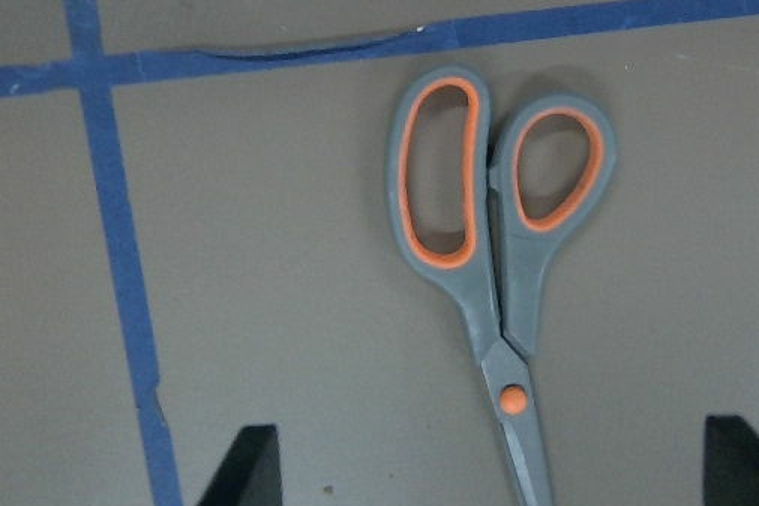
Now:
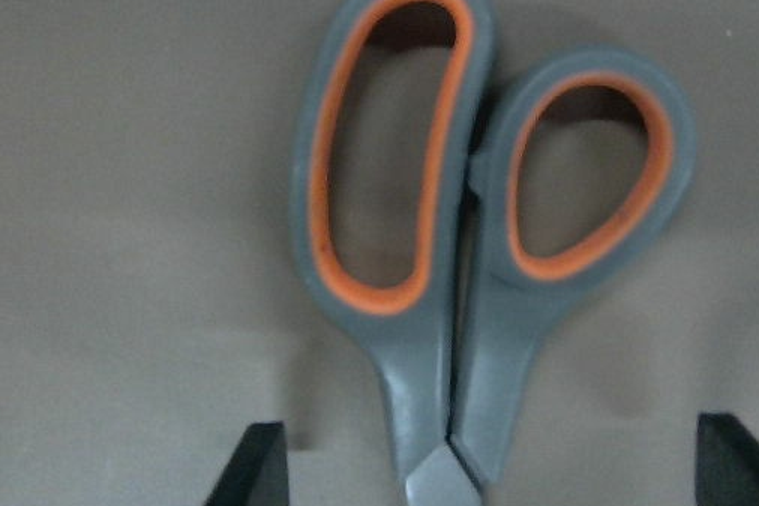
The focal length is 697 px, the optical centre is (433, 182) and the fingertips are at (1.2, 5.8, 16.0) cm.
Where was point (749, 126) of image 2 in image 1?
[647, 120]
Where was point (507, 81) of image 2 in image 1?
[502, 120]
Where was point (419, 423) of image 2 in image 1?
[483, 328]
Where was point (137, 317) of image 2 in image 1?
[304, 295]
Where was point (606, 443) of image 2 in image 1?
[595, 322]
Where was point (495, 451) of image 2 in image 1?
[530, 336]
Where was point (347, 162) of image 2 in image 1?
[414, 184]
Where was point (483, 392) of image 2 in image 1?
[518, 303]
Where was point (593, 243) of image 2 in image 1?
[567, 205]
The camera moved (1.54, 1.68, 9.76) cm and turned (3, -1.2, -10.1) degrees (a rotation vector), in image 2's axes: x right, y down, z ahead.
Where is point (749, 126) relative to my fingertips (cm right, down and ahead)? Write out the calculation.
In image 1: (647, 120)
Lens distortion: small
Without the rotation = (647, 120) rotated by (-3, 1.2, 10.1) degrees = (667, 196)
Shift in x = 667 - 749 = -82 px
Pixels from centre = 667 - 433 = 234 px
Depth = (focal length * move right - pixels from centre * move ahead) / shift = (697 * 1.54 - 234 * 9.76) / (-82) = (1073.38 - 2283.84) / (-82) = -1210.46 / (-82) = 14.8 cm
Right of the camera = (x - centre x) * depth / focal length = (749 - 433) * 14.8 / 697 = 6.7 cm
Down from the camera = (y - centre y) * depth / focal length = (126 - 182) * 14.8 / 697 = -1.2 cm
Offset = (right, down, depth) - fingertips = (6.7, -1.2, 14.8) - (1.2, 5.8, 16.0) = (5.5, -7.0, -1.2) cm
Between the fingers? no
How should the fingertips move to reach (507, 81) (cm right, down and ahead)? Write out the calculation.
In image 1: (502, 120)
Lens distortion: small
Without the rotation = (502, 120) rotated by (-3, 1.2, 10.1) degrees = (523, 171)
Shift in y = 171 - 81 = 90 px
Pixels from centre = 171 - 182 = -11 px
Depth = (focal length * move down - pixels from centre * move ahead) / shift = (697 * 1.68 - (-11) * 9.76) / 90 = (1170.96 - (-107.36)) / 90 = 1278.32 / 90 = 14.2 cm
Right of the camera = (x - centre x) * depth / focal length = (507 - 433) * 14.2 / 697 = 1.5 cm
Down from the camera = (y - centre y) * depth / focal length = (81 - 182) * 14.2 / 697 = -2.1 cm
Offset = (right, down, depth) - fingertips = (1.5, -2.1, 14.2) - (1.2, 5.8, 16.0) = (0.3, -7.9, -1.8) cm
Between the fingers? no
